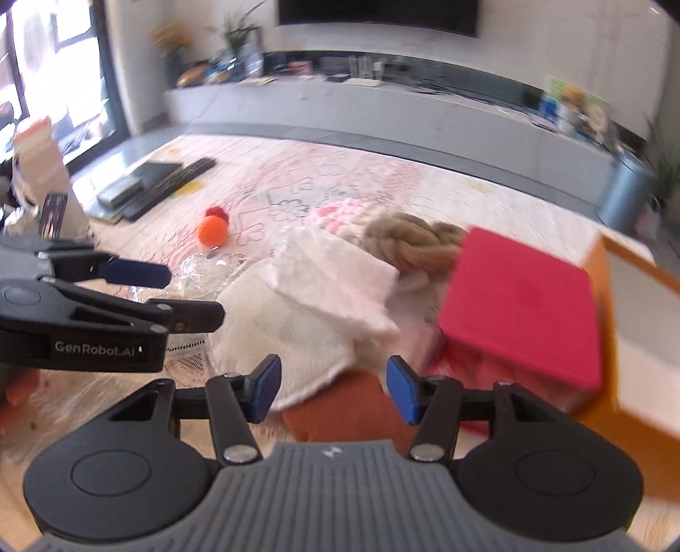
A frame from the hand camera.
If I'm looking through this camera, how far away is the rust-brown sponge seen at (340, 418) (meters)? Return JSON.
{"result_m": 0.196}

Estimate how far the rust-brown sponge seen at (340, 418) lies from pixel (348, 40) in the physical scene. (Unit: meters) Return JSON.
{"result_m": 2.050}

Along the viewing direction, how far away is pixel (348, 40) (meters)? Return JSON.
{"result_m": 1.505}

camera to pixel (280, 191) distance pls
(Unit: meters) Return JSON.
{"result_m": 0.492}

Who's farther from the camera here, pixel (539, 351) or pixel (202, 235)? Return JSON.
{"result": "pixel (202, 235)"}

